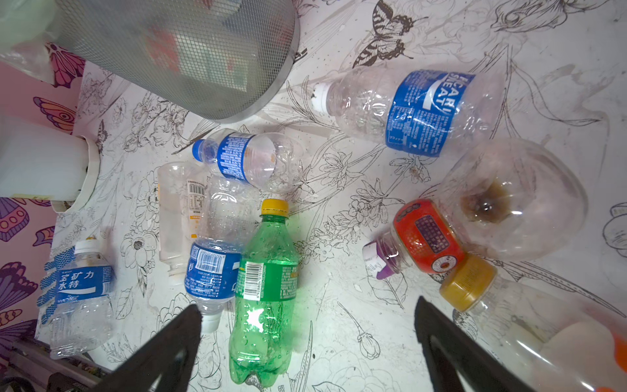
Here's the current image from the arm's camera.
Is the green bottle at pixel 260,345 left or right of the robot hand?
Left.
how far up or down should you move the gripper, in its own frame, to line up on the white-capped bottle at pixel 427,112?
Up: 6.3 centimetres.
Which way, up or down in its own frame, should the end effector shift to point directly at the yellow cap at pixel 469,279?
Down.
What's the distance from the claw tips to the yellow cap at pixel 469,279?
13.0 centimetres.
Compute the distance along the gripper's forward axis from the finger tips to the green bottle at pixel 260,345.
5.7 centimetres.
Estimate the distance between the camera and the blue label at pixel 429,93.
16.8 centimetres.
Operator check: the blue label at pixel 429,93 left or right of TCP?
Right.
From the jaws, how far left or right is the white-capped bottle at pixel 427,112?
Right: 9.1 centimetres.
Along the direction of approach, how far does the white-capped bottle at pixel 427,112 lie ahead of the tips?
11.6 centimetres.
